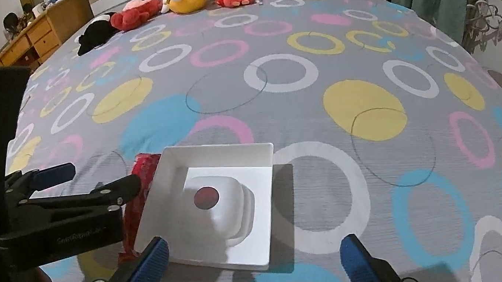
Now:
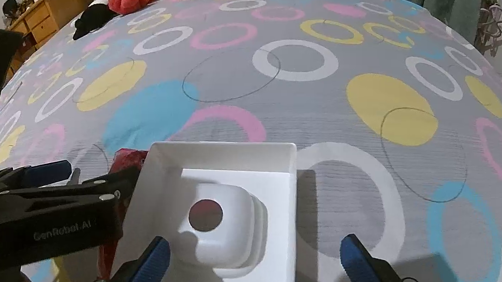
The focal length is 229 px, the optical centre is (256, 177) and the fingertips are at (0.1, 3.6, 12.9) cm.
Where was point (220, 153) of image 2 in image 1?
[216, 154]
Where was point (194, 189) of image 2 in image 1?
[198, 181]
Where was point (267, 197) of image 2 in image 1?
[253, 185]
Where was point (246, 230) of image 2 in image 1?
[237, 210]
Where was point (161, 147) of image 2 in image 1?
[171, 150]
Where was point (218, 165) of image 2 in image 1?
[216, 162]
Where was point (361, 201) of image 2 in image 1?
[331, 187]
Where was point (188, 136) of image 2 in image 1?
[192, 141]
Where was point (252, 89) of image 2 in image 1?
[243, 101]
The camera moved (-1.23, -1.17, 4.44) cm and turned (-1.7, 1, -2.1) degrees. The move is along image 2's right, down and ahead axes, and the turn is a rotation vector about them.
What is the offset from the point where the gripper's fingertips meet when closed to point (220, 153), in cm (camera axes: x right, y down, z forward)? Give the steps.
Same point in image 1: (216, 154)
Lens distortion: small
Corrected for the turn = (216, 154) rotated by (1.7, -1, 2.1) degrees = (213, 145)
Disparity in y = 145 − 153 = -8 px, too small to triangulate
Depth ≈ 14.9 cm
Right of the camera = (x − centre x) × depth / focal length = (220 − 256) × 14.9 / 229 = -2.3 cm
Down from the camera = (y − centre y) × depth / focal length = (153 − 177) × 14.9 / 229 = -1.6 cm
From the fingertips = (right, down, depth) − fingertips = (-2.3, -1.6, 14.9) − (0.1, 3.6, 12.9) = (-2.4, -5.2, 2.0) cm
Between the fingers? no
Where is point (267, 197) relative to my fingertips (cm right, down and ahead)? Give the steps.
Same point in image 1: (253, 185)
Lens distortion: small
Corrected for the turn = (253, 185) rotated by (1.7, -1, 2.1) degrees = (249, 178)
Disparity in y = 178 − 197 = -19 px
Pixels from centre = 178 − 177 = 1 px
Depth = (focal length × move down − pixels from centre × move ahead) / disparity = (229 × (-1.17) − 1 × 4.44) / (-19) = (-267.93 − 4.44) / (-19) = -272.37 / (-19) = 14.3 cm
Right of the camera = (x − centre x) × depth / focal length = (267 − 256) × 14.3 / 229 = 0.7 cm
Down from the camera = (y − centre y) × depth / focal length = (197 − 177) × 14.3 / 229 = 1.2 cm
From the fingertips = (right, down, depth) − fingertips = (0.7, 1.2, 14.3) − (0.1, 3.6, 12.9) = (0.6, -2.4, 1.4) cm
Between the fingers? no
